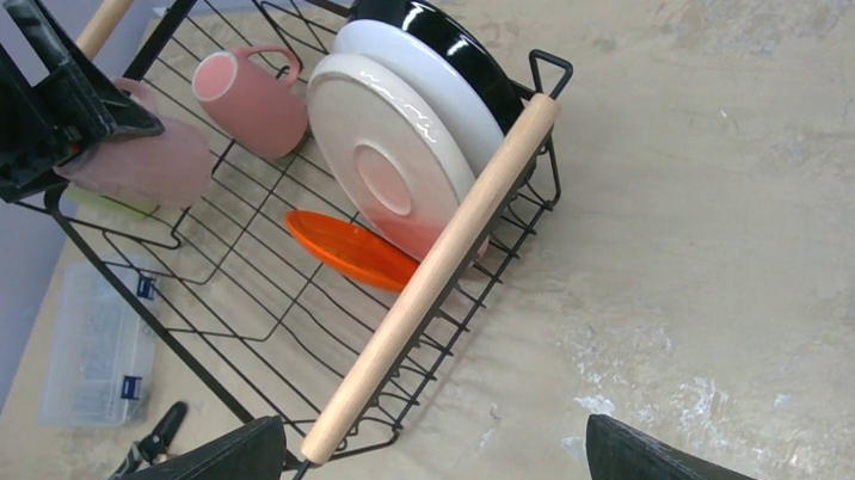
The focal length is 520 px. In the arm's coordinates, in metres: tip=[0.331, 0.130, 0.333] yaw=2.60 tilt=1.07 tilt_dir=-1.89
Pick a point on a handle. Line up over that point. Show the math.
Handle: pixel (428, 283)
Where the gripper would land: (572, 440)
Error right in the picture ≈ -0.050 m
Error up in the picture ≈ 0.084 m
Picture right, in the arm's axes = (cos(yaw), sin(yaw)) = (cos(2.60), sin(2.60)) = (-0.857, 0.516)
Picture up, in the arm's axes = (-sin(yaw), cos(yaw)) = (-0.516, -0.857)
Move = error right * picture right + error up * picture up = -0.050 * (-0.857, 0.516) + 0.084 * (-0.516, -0.857) = (0.000, -0.098) m
New position = tip + move = (0.331, 0.130) + (0.000, -0.098) = (0.331, 0.032) m
Distance to move = sqrt(0.000^2 + (-0.098)^2) = 0.098 m
Lined up to begin with (within 0.02 m)? 0.098 >= 0.02, so no
